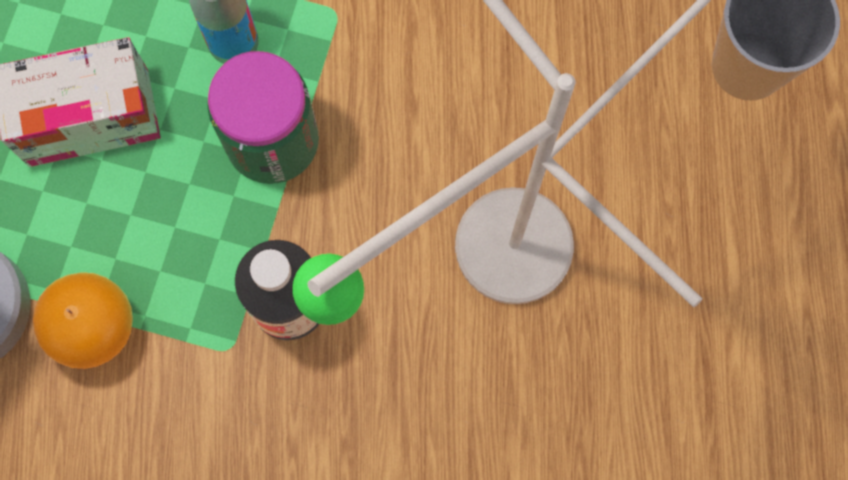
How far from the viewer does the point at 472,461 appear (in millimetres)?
1050

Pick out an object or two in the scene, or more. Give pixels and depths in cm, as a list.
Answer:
- jar (263,117): 99.7 cm
- cup (771,43): 93.5 cm

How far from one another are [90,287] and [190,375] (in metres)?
0.119

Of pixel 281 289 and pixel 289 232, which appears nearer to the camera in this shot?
pixel 281 289

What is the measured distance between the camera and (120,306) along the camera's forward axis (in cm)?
102.3

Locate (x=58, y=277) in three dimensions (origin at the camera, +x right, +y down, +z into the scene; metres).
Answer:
(-0.324, 0.033, 1.085)

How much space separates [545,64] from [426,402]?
1.431 ft

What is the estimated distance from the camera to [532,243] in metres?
1.081

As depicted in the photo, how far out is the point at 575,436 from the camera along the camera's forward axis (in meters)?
1.055

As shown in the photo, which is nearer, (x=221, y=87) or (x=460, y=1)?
(x=221, y=87)

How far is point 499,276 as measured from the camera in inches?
42.27

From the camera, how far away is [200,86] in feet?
3.702

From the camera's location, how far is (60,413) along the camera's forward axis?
105.8 cm

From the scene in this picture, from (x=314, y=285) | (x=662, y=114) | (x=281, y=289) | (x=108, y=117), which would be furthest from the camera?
(x=662, y=114)

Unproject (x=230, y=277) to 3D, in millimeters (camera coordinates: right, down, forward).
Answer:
(-171, 33, 1086)

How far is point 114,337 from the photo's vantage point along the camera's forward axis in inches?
40.04

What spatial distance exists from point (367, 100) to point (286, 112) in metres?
0.144

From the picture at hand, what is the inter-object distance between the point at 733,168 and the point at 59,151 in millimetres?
605
